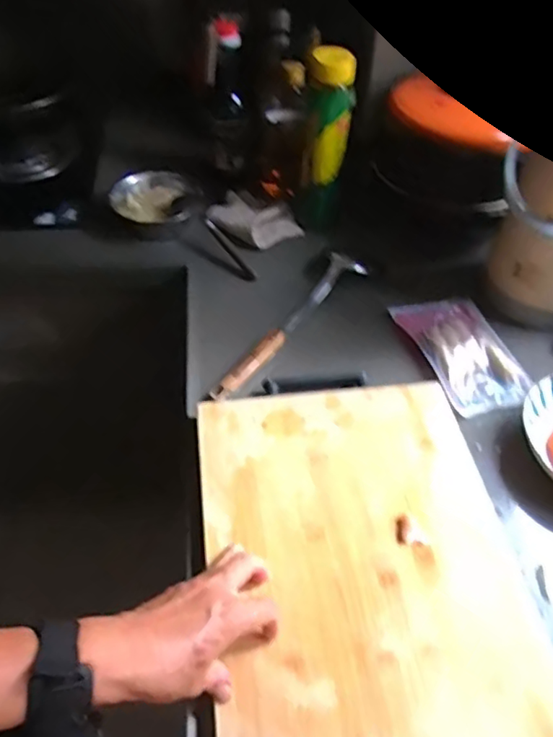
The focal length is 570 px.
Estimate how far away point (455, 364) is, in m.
0.703
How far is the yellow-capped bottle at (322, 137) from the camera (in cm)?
80.9
